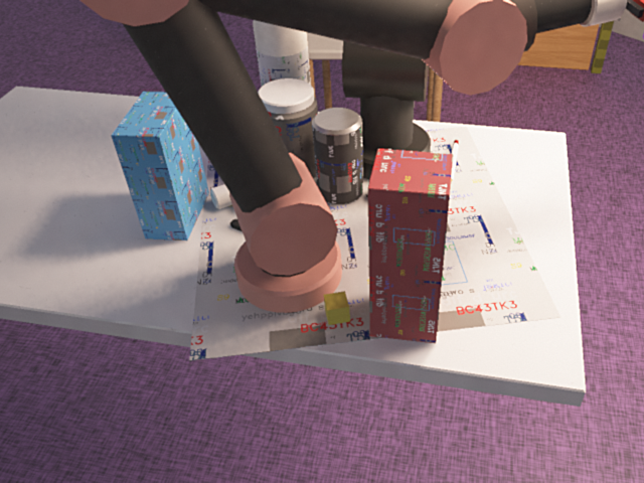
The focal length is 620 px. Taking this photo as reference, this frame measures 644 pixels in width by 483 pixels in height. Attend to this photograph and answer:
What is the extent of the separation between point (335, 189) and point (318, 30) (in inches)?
12.28

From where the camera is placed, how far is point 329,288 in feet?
2.402

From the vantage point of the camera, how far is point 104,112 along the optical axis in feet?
3.660

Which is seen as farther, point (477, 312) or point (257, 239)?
point (477, 312)

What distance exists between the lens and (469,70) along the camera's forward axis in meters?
0.619

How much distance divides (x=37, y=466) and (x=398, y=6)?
4.108ft

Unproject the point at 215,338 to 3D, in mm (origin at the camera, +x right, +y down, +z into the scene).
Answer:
(-119, 109, 709)

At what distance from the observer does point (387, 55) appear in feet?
2.645

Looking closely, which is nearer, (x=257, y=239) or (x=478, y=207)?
(x=257, y=239)

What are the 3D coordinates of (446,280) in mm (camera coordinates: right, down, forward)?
(152, 47, 754)

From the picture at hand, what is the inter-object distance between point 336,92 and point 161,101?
5.949 feet

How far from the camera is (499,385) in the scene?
64.9 centimetres

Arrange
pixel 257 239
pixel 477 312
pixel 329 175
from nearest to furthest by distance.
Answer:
pixel 257 239 → pixel 477 312 → pixel 329 175

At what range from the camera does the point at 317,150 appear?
83.0cm

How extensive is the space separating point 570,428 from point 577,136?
48.43 inches

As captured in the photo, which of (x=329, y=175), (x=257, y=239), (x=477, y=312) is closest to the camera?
(x=257, y=239)

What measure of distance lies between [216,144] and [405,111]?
362 millimetres

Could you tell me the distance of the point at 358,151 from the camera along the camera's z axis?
83.0cm

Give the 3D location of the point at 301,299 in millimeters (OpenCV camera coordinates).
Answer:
(-23, 66, 715)

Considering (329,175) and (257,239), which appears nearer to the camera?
(257,239)

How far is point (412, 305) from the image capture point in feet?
2.126

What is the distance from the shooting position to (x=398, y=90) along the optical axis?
82.8cm

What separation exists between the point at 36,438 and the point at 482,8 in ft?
4.322
